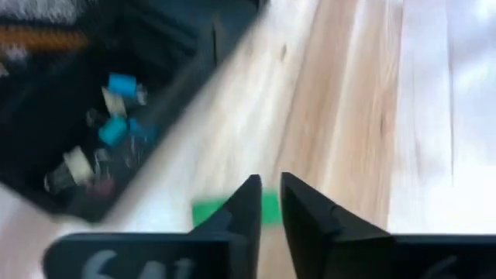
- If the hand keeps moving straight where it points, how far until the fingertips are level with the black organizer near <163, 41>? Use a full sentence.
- The fingertips would draw even with the black organizer near <163, 41> after a forward move of 2.4 in.
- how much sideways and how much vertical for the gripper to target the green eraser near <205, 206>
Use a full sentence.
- The alignment correction needed for the green eraser near <205, 206> in the gripper's own frame is 1.4 in left and 1.1 in down.
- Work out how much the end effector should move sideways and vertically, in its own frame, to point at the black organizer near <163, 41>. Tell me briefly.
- Move 2.4 in left and 2.4 in up.
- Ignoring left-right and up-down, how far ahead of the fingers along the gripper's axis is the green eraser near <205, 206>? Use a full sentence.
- The forward distance from the fingertips along the approach axis to the green eraser near <205, 206> is 1.0 in.
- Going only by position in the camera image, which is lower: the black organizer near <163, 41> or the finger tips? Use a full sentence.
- The finger tips are lower in the camera image.
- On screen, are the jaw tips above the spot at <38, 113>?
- No.
